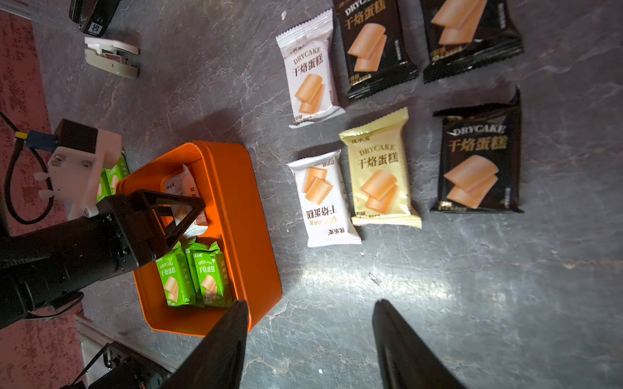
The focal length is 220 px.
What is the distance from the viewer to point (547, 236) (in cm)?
14.7

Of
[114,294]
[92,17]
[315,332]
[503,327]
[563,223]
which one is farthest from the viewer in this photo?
[114,294]

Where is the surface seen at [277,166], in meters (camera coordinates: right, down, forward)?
(-0.033, -0.025, 0.239)

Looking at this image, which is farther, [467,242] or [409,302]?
[409,302]

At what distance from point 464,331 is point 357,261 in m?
0.096

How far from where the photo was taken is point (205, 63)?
0.886 feet

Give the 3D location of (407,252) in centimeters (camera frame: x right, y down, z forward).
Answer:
(8.6, 4.9, 18.8)

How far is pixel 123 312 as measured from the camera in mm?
452

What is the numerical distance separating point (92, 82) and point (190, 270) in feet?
1.277

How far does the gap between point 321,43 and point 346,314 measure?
0.237 m

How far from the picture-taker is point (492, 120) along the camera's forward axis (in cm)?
13.8

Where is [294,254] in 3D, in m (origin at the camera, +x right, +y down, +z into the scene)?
(-0.015, 0.065, 0.242)

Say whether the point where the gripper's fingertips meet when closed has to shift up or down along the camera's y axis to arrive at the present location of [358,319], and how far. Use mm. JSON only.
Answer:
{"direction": "down", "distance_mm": 68}

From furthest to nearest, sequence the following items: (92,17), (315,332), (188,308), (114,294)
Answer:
(114,294), (92,17), (188,308), (315,332)

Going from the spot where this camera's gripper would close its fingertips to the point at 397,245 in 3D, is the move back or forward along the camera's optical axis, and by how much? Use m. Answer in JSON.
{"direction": "forward", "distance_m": 0.096}

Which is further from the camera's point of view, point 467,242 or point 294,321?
point 294,321

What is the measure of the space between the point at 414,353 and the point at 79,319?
2.764ft

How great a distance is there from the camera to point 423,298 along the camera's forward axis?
187mm

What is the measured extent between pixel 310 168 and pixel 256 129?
0.085 meters

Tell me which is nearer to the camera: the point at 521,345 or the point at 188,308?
the point at 521,345

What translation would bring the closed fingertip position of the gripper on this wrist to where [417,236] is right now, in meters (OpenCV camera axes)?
(0.092, -0.015, 0.088)

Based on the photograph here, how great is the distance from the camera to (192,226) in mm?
282

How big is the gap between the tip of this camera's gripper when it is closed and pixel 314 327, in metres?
0.171

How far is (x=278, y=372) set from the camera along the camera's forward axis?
0.894ft

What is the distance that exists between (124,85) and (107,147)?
20.1 centimetres

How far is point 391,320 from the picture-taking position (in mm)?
79

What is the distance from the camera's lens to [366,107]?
0.190m
